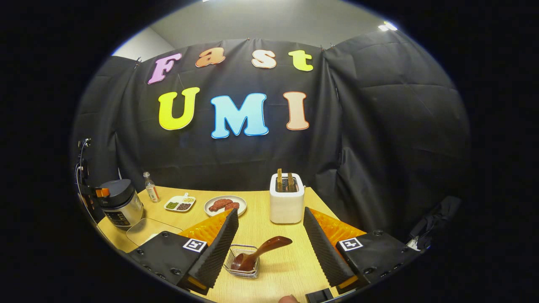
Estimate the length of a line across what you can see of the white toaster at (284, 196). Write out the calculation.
Real span ≈ 11.7 cm
Edges: (269, 196), (304, 197)
Span in the image = √((304 - 269)² + (197 - 196)²) = 35 px
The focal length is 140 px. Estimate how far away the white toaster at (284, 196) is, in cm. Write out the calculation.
Distance = focal length × real span / span in the image = 140 × 11.7 / 35 = 46.8 cm
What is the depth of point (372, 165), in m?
0.659
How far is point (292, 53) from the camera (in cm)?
88.5
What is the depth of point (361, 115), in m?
0.727
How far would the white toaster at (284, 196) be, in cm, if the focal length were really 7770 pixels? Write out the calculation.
Distance = focal length × real span / span in the image = 7770 × 11.7 / 35 = 2597.4 cm
